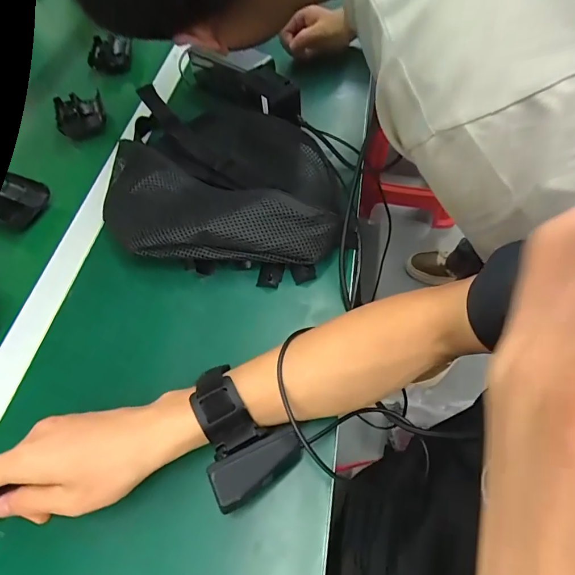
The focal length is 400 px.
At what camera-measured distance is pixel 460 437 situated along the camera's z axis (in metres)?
0.301

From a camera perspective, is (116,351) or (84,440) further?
(116,351)

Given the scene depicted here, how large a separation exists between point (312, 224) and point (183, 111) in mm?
353

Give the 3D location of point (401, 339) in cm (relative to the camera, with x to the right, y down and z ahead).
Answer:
(8.5, 3.9, 30.1)

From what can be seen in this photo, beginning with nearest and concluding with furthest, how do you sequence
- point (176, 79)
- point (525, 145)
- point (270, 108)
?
point (525, 145) → point (270, 108) → point (176, 79)

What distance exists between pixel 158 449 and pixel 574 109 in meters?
0.365

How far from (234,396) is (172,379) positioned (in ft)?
0.453

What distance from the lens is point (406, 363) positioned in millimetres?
307

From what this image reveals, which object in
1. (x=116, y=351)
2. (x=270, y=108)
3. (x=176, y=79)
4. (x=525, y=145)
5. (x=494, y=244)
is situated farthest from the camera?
(x=176, y=79)

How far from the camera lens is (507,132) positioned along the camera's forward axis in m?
0.269

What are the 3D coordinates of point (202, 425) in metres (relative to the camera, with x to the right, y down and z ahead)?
(-0.062, 0.101, 0.292)

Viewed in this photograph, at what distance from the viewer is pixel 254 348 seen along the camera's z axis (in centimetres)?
40.4

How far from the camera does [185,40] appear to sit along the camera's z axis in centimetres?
39.3

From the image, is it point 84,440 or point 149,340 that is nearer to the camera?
point 84,440

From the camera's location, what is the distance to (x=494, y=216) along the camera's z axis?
1.085 ft

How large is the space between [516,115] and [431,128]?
53 mm

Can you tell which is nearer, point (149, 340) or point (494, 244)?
point (494, 244)

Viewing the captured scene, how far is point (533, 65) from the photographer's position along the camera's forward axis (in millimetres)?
244

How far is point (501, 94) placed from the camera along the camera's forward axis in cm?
25.5

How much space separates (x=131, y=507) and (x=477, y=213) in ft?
1.213

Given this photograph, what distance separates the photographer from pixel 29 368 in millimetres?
395

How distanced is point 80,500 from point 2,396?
0.163 metres

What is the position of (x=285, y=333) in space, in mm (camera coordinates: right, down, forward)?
(-2, 46, 400)
